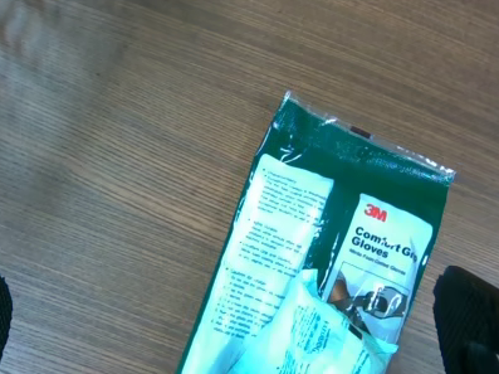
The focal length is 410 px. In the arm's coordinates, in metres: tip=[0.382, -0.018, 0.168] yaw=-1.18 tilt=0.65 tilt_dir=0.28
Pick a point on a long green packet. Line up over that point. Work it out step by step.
Long green packet: at (338, 215)
Where the gripper would land: (197, 250)
Gap right in the picture ≈ 0.092 m
Gap up in the picture ≈ 0.023 m
Picture right, in the arm's axes = (cos(yaw), sin(yaw)) = (cos(-1.18), sin(-1.18)) = (0.381, -0.925)
Picture up, in the arm's axes = (-sin(yaw), cos(yaw)) = (0.925, 0.381)
Move = gap right * picture right + gap up * picture up = 0.092 * (0.381, -0.925) + 0.023 * (0.925, 0.381) = (0.056, -0.076) m
Target = tip + move = (0.382, -0.018) + (0.056, -0.076) = (0.438, -0.094) m
Length of the move = sqrt(0.056^2 + (-0.076)^2) = 0.094 m
Lined up to begin with (within 0.02 m)? 0.094 >= 0.02, so no
